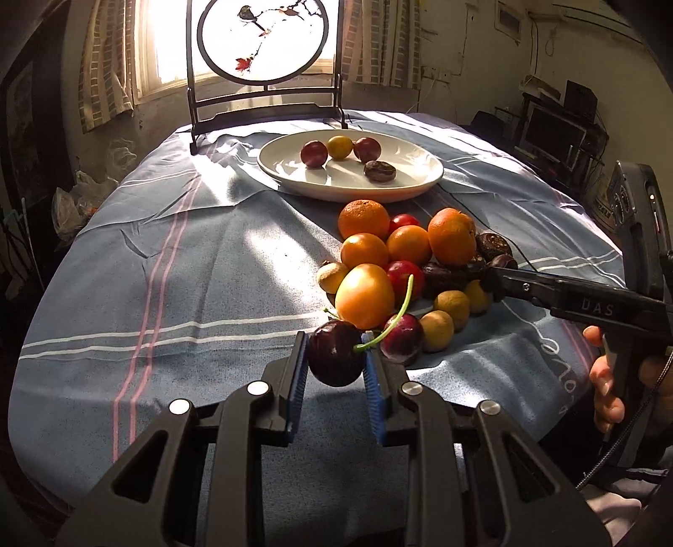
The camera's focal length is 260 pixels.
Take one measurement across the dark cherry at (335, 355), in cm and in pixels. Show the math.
Actual size ≈ 3.1 cm
Edges: (335, 319), (335, 387)
Size in the image = 387 − 319 = 68 px
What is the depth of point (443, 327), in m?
0.146
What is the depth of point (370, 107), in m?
1.089
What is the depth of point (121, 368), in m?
0.127
